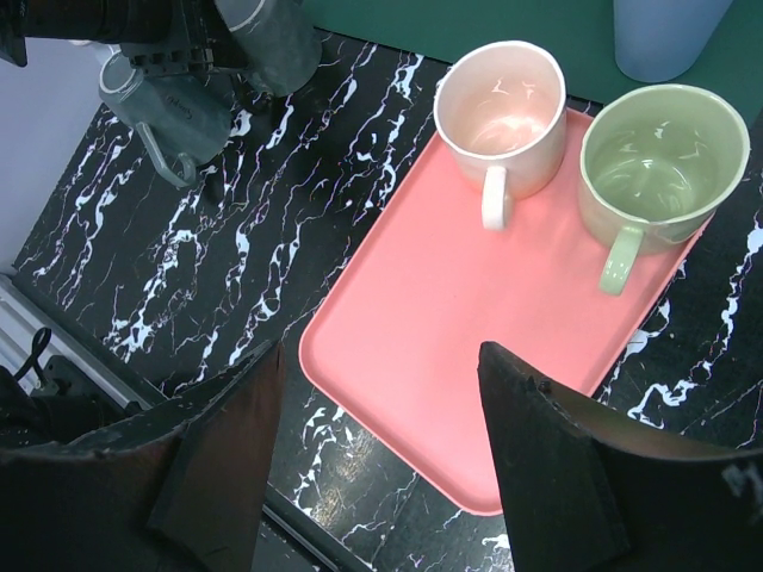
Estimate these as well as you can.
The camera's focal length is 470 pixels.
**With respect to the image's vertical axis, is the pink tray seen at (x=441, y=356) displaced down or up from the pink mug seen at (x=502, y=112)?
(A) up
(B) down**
(B)

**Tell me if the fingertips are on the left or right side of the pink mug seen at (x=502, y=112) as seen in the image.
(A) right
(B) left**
(B)

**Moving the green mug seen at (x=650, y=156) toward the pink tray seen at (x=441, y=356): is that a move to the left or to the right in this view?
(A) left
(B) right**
(A)

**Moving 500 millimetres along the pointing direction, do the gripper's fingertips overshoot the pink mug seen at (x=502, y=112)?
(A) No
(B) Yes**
(B)

